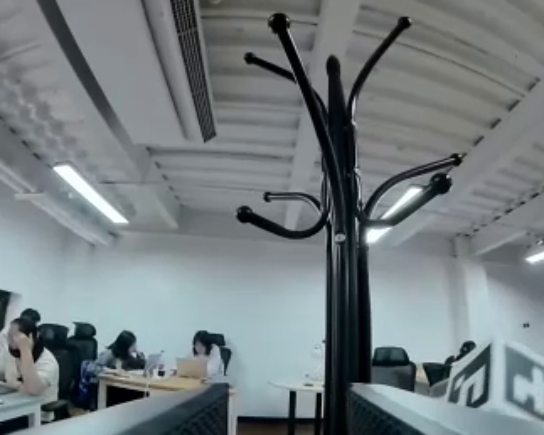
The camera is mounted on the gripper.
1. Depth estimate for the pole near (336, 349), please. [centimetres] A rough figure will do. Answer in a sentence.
From the viewpoint of this photo, the pole near (336, 349) is 24 cm away.
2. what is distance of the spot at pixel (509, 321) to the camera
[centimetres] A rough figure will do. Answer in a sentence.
The spot at pixel (509, 321) sits 278 cm from the camera.
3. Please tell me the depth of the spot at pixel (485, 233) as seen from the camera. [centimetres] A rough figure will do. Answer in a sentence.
From the viewpoint of this photo, the spot at pixel (485, 233) is 311 cm away.
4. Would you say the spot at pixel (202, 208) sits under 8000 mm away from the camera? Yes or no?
Yes
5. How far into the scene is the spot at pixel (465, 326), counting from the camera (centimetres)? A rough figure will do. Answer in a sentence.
Along the camera's viewing axis, the spot at pixel (465, 326) is 286 cm out.
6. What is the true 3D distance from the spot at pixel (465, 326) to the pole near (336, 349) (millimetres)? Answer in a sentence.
A straight line from the spot at pixel (465, 326) to the pole near (336, 349) would be 4020 mm long.
